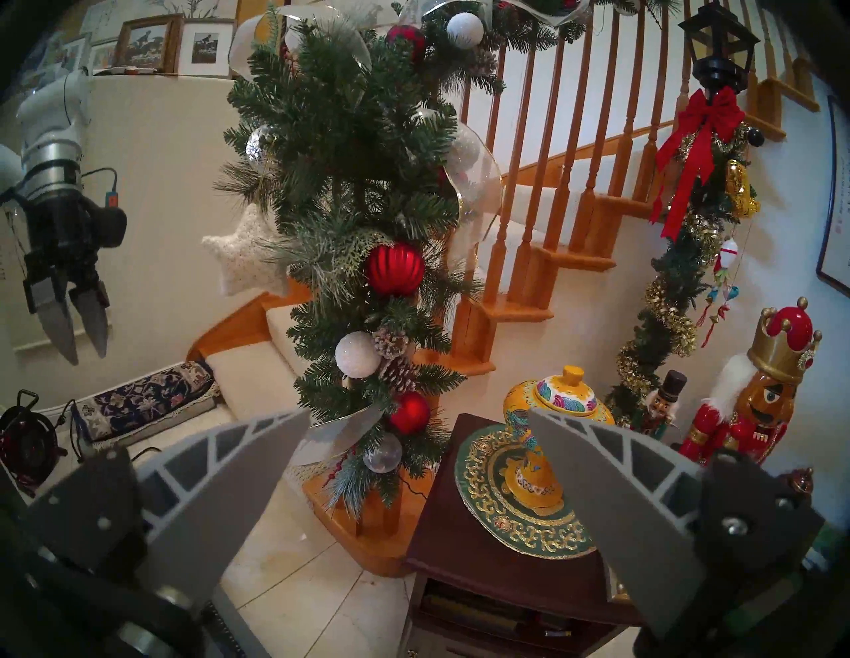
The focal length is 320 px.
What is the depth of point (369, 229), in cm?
38.5
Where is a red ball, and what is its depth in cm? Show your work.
Location: (411, 419)
Edge pixels: (401, 434), (420, 393)
Span in pixels = sqrt((420 - 401)^2 + (434 - 393)^2) = 45 px
True span ≈ 7.5 cm
Depth = focal length * true span / span in pixels = 320 * 7.5 / 45 = 53.3 cm
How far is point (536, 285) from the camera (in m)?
1.038
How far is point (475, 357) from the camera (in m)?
1.102
